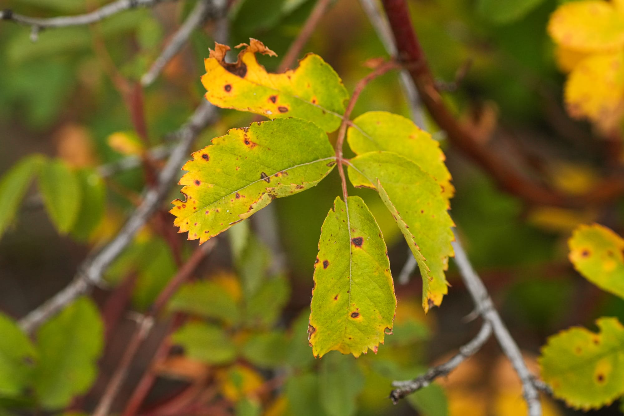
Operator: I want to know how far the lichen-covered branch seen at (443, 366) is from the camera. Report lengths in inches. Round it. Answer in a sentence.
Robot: From the lens, the lichen-covered branch seen at (443, 366) is about 6 inches away.
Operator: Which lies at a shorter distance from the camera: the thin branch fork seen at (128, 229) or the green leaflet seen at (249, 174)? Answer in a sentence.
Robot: Looking at the thin branch fork seen at (128, 229) and the green leaflet seen at (249, 174), what sits nearer the lens is the green leaflet.
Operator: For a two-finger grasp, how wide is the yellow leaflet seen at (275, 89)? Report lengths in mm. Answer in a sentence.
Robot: The real-world width of the yellow leaflet seen at (275, 89) is close to 13 millimeters.
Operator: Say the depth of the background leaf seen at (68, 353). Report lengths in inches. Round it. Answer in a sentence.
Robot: From where the picture was taken, the background leaf seen at (68, 353) is about 8 inches away.
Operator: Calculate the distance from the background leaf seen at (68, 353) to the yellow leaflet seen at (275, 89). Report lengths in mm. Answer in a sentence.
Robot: A string stretched from the background leaf seen at (68, 353) to the yellow leaflet seen at (275, 89) would measure 105 millimeters.
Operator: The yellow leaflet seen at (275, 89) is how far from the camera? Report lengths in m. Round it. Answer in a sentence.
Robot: The yellow leaflet seen at (275, 89) lies at roughly 0.14 meters from the camera.
